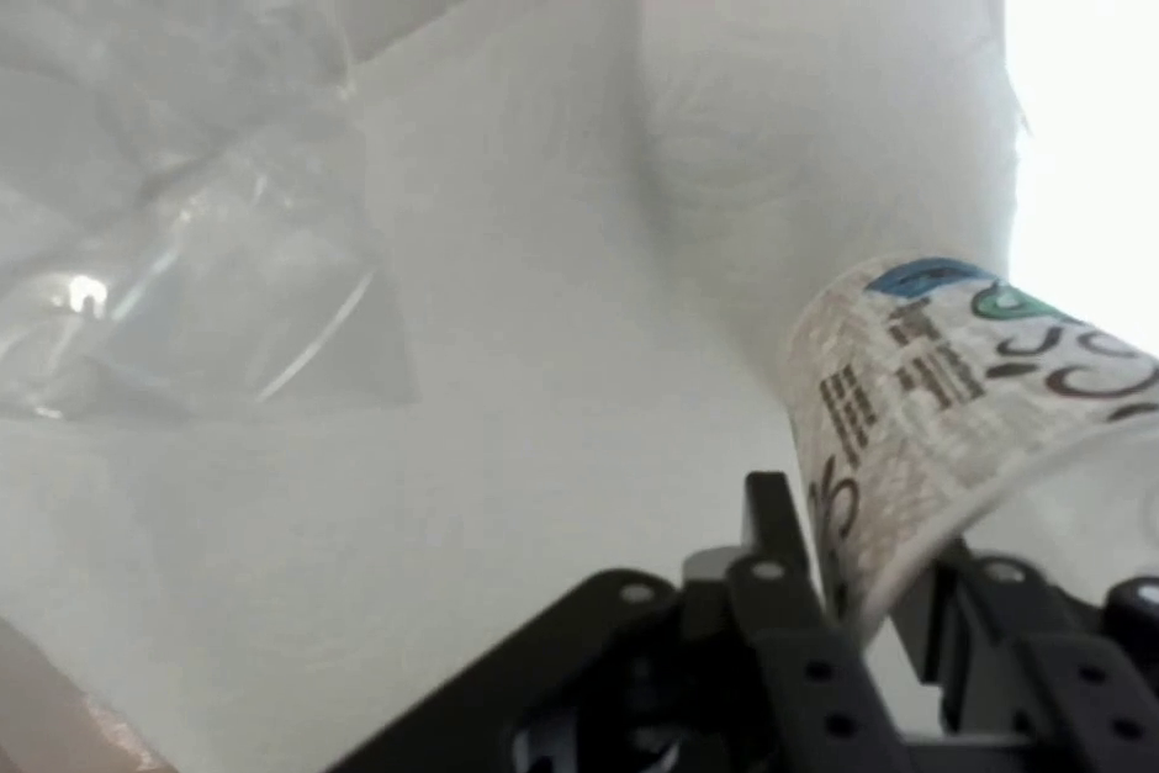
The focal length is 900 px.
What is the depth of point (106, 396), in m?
0.215
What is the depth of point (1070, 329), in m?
0.156
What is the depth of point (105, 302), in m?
0.204
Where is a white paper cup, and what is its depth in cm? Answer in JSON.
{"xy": [986, 419], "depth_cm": 13.4}
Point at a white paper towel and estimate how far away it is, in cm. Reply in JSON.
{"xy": [646, 158], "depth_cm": 19.8}
